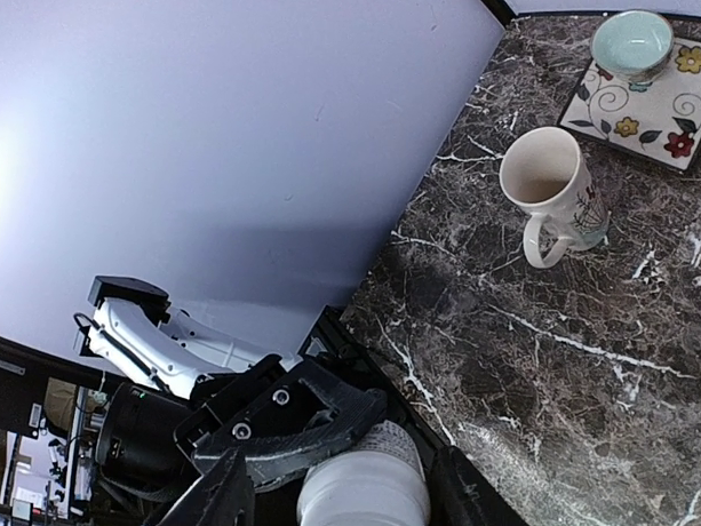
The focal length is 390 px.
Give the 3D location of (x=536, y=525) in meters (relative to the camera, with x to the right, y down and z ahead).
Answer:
(0.206, 0.285, 0.329)

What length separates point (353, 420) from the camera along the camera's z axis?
9.9cm

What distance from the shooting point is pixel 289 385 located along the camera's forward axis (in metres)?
0.148

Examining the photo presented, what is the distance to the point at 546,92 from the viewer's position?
52.7 cm

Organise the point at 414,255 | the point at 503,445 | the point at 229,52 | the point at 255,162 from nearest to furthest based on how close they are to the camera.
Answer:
the point at 503,445, the point at 229,52, the point at 255,162, the point at 414,255

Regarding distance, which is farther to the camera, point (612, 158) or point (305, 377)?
point (612, 158)

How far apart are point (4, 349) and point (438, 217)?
781 mm

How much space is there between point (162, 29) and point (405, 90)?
0.425 meters

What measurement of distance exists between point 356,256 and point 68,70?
0.592m

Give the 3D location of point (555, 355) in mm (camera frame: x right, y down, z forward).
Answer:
(236, 105, 401)

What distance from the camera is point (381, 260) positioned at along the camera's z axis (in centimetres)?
69.9

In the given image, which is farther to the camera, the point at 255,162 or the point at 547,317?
the point at 255,162

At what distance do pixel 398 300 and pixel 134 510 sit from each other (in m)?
3.585

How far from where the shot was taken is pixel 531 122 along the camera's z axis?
53.6cm

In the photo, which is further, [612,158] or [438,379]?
[438,379]

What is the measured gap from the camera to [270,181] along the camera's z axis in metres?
0.620

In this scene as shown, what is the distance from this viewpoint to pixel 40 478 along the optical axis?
2.393m

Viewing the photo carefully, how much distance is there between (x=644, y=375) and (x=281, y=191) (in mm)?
575

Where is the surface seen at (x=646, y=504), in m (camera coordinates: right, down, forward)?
(0.290, 0.232, 0.254)

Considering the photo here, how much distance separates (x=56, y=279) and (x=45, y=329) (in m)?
0.101

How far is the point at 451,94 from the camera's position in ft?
2.305

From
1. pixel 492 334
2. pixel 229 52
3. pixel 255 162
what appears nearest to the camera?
pixel 492 334

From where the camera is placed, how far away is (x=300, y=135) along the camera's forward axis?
2.008 ft
